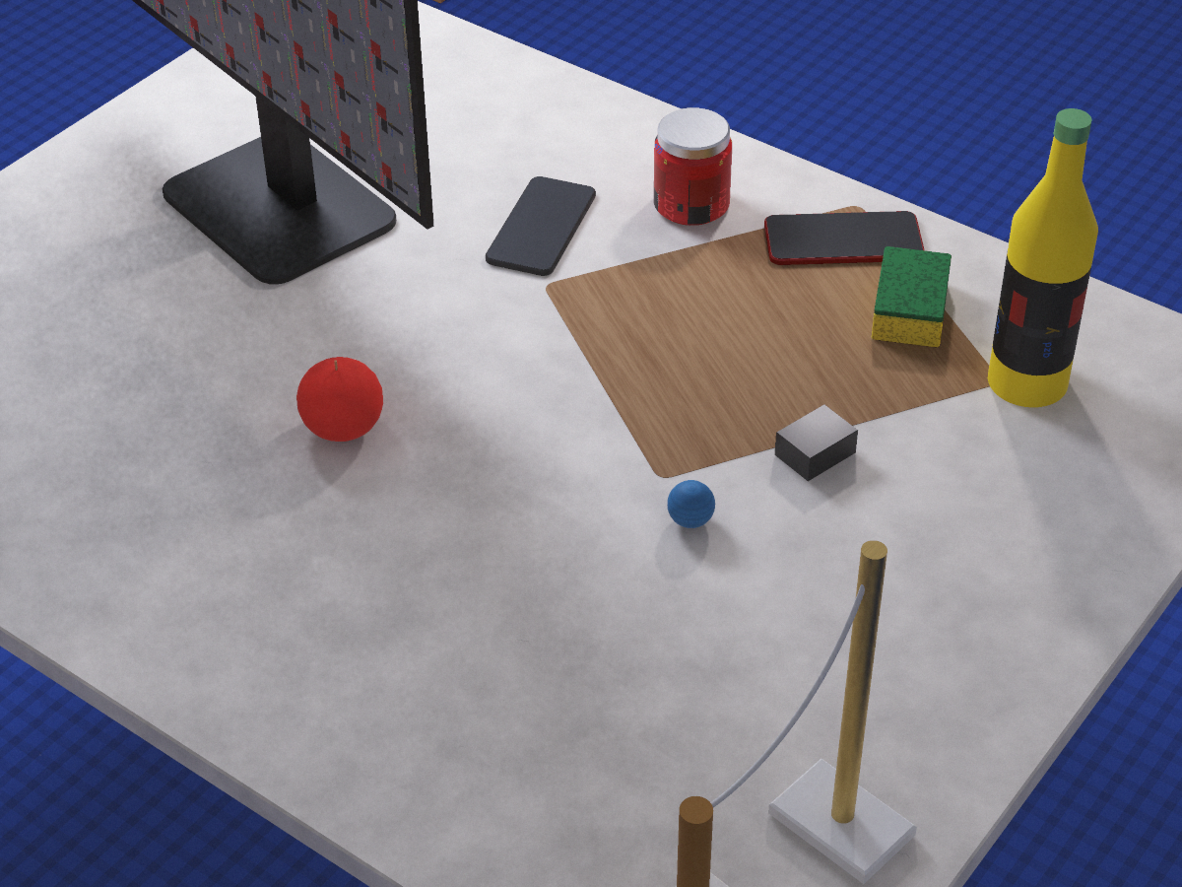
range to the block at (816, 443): 1.95 m
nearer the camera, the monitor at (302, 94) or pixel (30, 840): the monitor at (302, 94)
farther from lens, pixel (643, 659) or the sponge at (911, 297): the sponge at (911, 297)
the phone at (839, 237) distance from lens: 2.20 m
